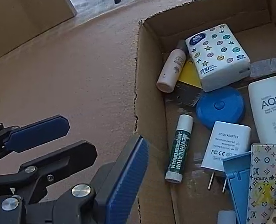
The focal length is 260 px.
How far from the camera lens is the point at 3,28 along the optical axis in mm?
570

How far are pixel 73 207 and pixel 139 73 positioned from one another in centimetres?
19.9

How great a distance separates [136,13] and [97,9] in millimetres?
120

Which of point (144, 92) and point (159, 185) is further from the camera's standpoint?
point (144, 92)

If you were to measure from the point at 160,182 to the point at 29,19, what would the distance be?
1.635 ft

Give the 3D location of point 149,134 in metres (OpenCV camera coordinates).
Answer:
(0.011, 0.021, 0.248)

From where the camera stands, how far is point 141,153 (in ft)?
0.369

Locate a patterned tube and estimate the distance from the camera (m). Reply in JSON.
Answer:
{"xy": [263, 185], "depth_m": 0.175}

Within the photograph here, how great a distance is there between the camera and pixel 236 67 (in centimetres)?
23.8

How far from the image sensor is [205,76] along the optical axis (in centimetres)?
24.6

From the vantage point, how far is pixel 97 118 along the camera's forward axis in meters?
0.351

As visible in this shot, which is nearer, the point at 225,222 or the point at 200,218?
the point at 225,222

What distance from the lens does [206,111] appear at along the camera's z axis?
10.07 inches

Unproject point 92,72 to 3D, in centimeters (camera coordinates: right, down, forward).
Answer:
(-7.2, -5.8, 40.1)

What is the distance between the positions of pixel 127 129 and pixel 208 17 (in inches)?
6.61

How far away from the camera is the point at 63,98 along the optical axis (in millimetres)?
407

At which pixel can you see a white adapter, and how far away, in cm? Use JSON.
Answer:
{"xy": [225, 145], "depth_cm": 21.4}

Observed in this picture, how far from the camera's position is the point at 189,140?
25.6 cm

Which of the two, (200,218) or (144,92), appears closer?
(200,218)
